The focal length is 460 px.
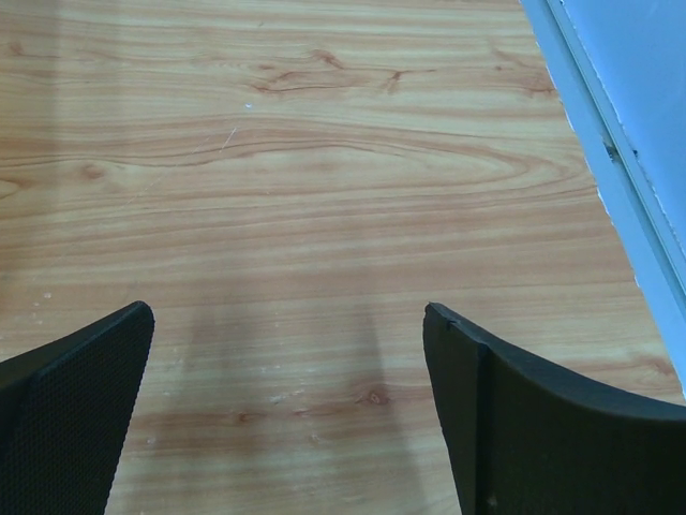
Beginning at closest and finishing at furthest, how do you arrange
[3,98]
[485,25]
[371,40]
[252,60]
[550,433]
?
[550,433] < [3,98] < [252,60] < [371,40] < [485,25]

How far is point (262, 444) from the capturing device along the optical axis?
0.172 meters

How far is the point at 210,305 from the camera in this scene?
189 mm

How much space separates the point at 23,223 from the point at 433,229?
185 mm

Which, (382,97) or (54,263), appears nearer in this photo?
(54,263)

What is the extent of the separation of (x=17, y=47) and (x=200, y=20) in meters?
0.094

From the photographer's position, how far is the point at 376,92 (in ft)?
0.841

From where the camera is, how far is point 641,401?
0.077 m

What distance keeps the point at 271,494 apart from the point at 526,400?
118 mm

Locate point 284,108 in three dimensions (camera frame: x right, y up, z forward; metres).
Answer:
(-0.031, 0.077, 0.238)

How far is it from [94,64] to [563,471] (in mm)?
255

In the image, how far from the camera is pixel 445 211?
0.768 feet

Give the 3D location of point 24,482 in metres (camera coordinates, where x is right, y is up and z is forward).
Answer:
(-0.057, -0.040, 0.078)

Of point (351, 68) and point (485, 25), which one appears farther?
point (485, 25)

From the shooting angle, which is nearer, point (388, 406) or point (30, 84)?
point (388, 406)

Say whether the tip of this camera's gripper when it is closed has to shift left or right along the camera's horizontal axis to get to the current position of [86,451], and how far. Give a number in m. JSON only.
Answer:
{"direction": "left", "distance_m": 0.041}

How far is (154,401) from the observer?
169 mm

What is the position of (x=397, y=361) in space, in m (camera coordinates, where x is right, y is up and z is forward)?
(0.022, -0.044, 0.198)

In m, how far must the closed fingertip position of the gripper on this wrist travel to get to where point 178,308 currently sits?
0.062

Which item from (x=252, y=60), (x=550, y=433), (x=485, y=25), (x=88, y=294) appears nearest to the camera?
(x=550, y=433)

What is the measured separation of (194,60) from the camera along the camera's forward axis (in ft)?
0.779

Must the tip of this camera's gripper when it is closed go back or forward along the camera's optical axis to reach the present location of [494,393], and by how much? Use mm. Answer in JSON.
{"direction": "back", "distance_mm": 51}

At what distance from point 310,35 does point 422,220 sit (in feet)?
0.419

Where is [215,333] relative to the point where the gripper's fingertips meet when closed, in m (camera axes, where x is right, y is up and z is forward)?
(-0.034, -0.012, 0.037)

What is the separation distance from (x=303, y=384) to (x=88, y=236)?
0.363 ft

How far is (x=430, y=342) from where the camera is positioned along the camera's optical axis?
14.4 centimetres

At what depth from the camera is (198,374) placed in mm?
177
